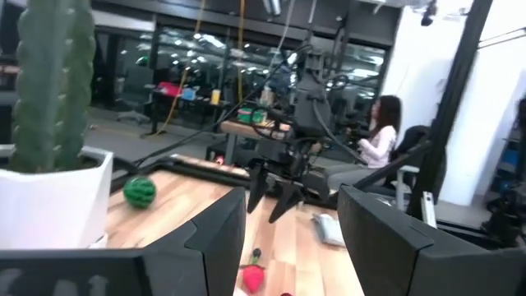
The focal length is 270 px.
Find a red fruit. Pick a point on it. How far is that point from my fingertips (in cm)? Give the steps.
Where the fingertips would meet: pixel (290, 197), depth ~ 11.0 cm
Red fruit: pixel (252, 271), depth ~ 37.7 cm
Forward = object depth - fingertip depth = 37.7 - 11.0 = 26.7 cm
Right of the fingertips ~ -2.9 cm
Down from the fingertips ~ 15.3 cm
Total distance = sqrt(forward**2 + right**2 + down**2) = sqrt(26.7**2 + (-2.9)**2 + 15.3**2) = 30.9 cm
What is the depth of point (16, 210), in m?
0.28
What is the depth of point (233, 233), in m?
0.08
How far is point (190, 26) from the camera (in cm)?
453.1
